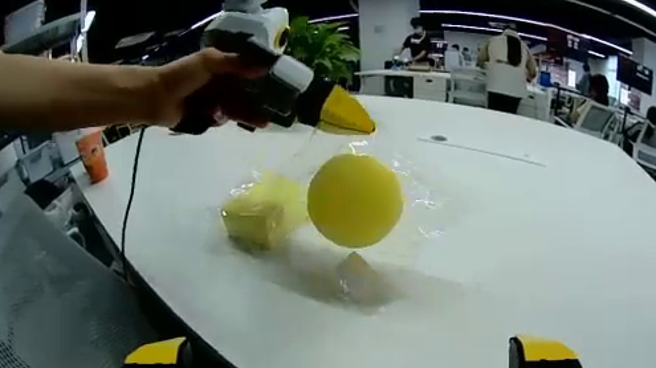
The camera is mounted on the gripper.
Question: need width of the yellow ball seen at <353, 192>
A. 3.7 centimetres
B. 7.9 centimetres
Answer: B.

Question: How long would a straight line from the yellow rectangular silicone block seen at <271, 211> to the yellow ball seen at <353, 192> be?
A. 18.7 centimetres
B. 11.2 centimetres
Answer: B.

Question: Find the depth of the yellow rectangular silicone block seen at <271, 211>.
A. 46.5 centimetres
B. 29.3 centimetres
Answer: B.

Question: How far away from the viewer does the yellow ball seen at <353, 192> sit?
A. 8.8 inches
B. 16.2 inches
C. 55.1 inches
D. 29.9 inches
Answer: A.

